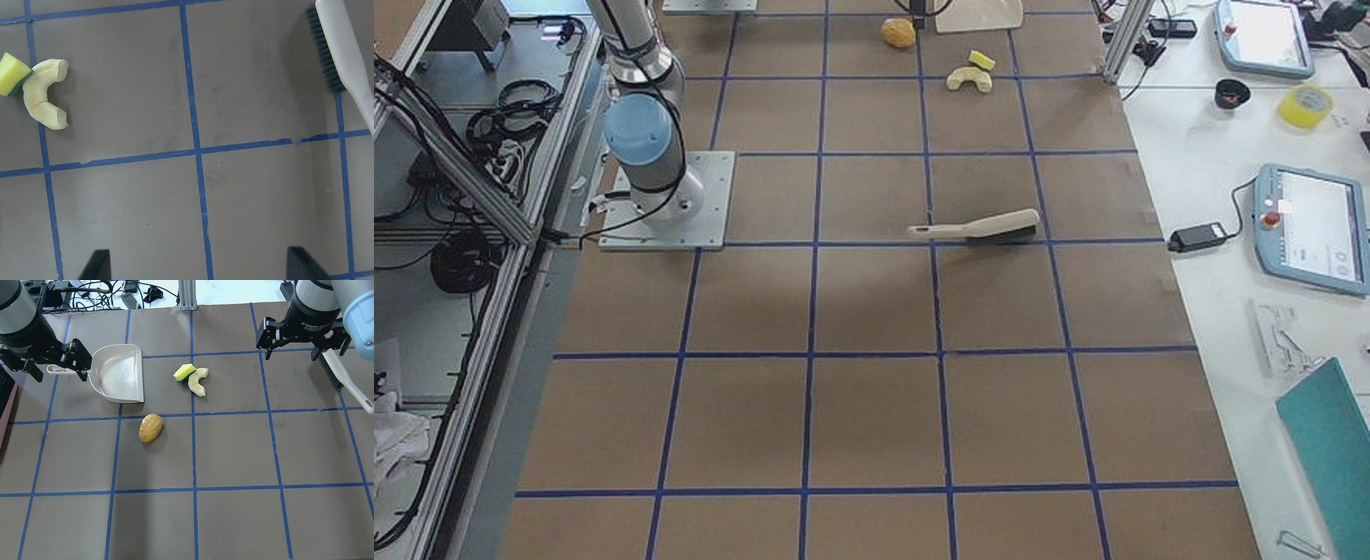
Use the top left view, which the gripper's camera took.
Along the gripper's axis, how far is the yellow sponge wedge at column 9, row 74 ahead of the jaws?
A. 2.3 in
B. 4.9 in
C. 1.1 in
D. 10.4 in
D
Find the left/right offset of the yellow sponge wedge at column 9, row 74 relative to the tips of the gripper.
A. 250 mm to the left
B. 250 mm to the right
A
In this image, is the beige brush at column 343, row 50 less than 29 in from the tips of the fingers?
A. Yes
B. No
A
